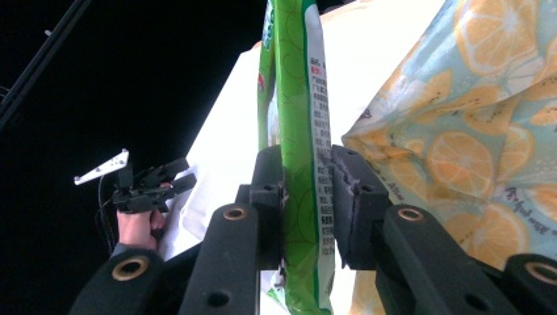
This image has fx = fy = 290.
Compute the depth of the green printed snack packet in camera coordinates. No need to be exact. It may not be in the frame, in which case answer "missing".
Roughly 89 mm.

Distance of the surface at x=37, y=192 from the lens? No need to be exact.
Roughly 939 mm.

